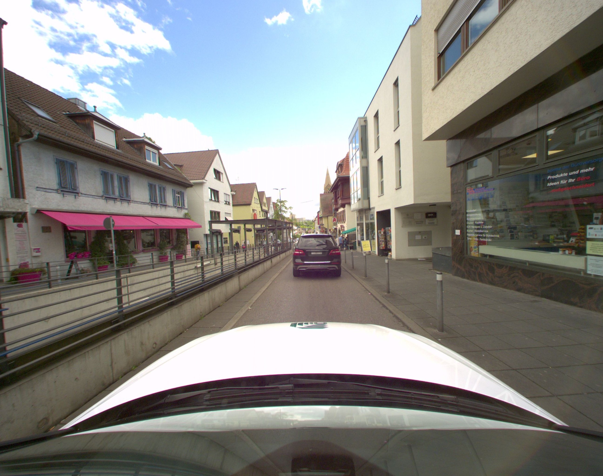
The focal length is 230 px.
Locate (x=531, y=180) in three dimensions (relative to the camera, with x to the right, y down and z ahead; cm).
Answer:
(630, -156, 629)

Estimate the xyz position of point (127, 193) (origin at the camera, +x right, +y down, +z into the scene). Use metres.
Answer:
(-12.02, -2.84, 15.20)

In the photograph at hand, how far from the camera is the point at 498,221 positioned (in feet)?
21.5

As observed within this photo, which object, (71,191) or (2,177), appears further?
(71,191)

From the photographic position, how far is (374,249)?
17476 millimetres

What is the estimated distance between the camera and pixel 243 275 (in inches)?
277

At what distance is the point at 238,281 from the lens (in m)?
6.54

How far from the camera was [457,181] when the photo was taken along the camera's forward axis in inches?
275

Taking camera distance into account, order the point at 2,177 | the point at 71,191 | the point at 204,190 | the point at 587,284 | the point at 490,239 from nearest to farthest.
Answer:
1. the point at 587,284
2. the point at 490,239
3. the point at 2,177
4. the point at 71,191
5. the point at 204,190

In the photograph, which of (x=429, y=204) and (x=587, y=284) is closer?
(x=587, y=284)

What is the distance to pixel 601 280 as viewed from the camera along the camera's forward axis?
365 centimetres

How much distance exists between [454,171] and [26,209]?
16029mm

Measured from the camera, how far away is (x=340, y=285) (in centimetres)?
761

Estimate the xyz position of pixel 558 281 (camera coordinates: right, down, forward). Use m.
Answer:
(4.76, 0.83, 4.25)

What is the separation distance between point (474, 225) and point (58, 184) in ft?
58.8

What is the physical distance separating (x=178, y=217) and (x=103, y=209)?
734cm

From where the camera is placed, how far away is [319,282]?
25.4ft

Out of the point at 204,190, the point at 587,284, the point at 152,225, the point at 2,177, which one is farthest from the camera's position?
the point at 204,190

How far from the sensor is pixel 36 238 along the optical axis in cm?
1015

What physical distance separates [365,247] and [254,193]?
36.7 m

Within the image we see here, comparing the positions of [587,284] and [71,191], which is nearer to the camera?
[587,284]

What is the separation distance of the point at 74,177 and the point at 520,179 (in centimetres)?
1895

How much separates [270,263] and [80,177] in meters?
11.3
